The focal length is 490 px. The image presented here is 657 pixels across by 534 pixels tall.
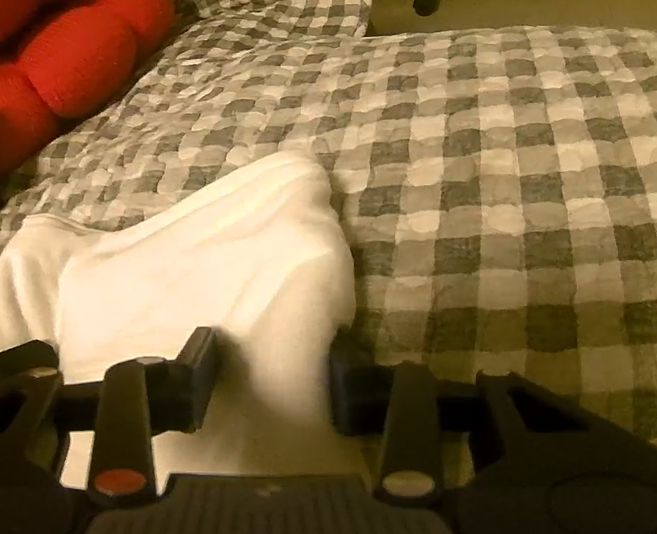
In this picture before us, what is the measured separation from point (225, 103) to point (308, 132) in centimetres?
7.5

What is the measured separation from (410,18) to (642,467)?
49.14 inches

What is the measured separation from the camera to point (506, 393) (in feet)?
0.27

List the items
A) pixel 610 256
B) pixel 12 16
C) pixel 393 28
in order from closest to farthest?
1. pixel 610 256
2. pixel 12 16
3. pixel 393 28

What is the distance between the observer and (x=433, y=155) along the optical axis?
8.38 inches

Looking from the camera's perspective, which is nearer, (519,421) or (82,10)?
(519,421)

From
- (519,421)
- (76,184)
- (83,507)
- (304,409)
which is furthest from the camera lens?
(76,184)

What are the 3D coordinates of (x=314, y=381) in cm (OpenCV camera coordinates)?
(-0.3, 3.1, 13.1)

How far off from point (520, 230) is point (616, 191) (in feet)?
0.14

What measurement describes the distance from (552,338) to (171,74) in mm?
377

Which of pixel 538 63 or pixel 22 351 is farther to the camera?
pixel 538 63

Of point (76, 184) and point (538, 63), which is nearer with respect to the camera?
point (538, 63)

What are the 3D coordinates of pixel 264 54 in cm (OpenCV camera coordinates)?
(-4.5, -15.7, 34.1)

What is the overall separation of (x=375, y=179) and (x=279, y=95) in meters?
0.11

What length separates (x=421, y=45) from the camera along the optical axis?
28.7 centimetres

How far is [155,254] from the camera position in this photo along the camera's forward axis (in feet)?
0.58

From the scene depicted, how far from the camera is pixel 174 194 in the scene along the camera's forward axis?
250 millimetres

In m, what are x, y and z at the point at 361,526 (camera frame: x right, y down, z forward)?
(0.005, 0.030, 0.052)

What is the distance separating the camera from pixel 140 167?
27.2cm

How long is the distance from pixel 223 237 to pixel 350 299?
51mm

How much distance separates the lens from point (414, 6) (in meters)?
1.12

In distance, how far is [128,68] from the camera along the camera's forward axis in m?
0.41

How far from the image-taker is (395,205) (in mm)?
203
